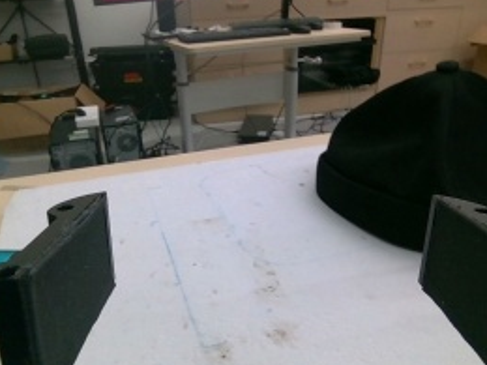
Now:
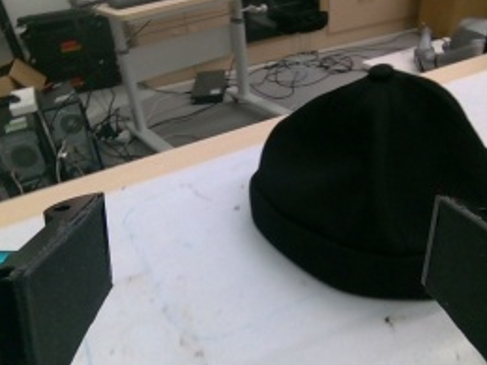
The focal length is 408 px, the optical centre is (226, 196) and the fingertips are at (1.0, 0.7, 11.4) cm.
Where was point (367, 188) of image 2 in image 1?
[429, 155]
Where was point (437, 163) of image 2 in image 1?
out of view
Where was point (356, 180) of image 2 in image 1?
[420, 149]
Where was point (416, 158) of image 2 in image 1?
[475, 136]
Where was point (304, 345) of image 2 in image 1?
[364, 276]
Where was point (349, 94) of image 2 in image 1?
[418, 82]
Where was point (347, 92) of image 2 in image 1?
[416, 81]
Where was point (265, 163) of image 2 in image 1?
[333, 143]
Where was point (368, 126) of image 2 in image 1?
[433, 106]
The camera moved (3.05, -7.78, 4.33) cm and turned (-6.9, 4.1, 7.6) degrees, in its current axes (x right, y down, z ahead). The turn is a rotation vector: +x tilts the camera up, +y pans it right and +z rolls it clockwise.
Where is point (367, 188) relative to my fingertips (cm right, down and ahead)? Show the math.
Same point in image 1: (429, 155)
Lens distortion: small
Without the rotation = (429, 155) rotated by (6.9, -4.1, -7.6) degrees = (388, 82)
Parallax in y = 82 - 188 = -106 px
Pixels from centre = 82 - 196 = -114 px
Depth = (focal length * move down - pixels from centre * move ahead) / parallax = (408 * (-7.78) - (-114) * 4.33) / (-106) = (-3174.24 - (-493.62)) / (-106) = -2680.62 / (-106) = 25.3 cm
Right of the camera = (x - centre x) * depth / focal length = (367 - 226) * 25.3 / 408 = 8.7 cm
Down from the camera = (y - centre y) * depth / focal length = (188 - 196) * 25.3 / 408 = -0.5 cm
Offset = (right, down, depth) - fingertips = (8.7, -0.5, 25.3) - (1.0, 0.7, 11.4) = (7.7, -1.2, 13.9) cm
If I closed now, would that point be between the fingertips? no
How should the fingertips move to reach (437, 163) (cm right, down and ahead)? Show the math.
Same point in image 1: out of view, so can't triangulate
Estimated depth ≈ 26.0 cm
Right of the camera = (x - centre x) * depth / focal length = (437 - 226) * 26.0 / 408 = 13.4 cm
Down from the camera = (y - centre y) * depth / focal length = (163 - 196) * 26.0 / 408 = -2.1 cm
Offset = (right, down, depth) - fingertips = (13.4, -2.1, 26.0) - (1.0, 0.7, 11.4) = (12.4, -2.8, 14.6) cm
If I closed now, would that point be between the fingertips? no
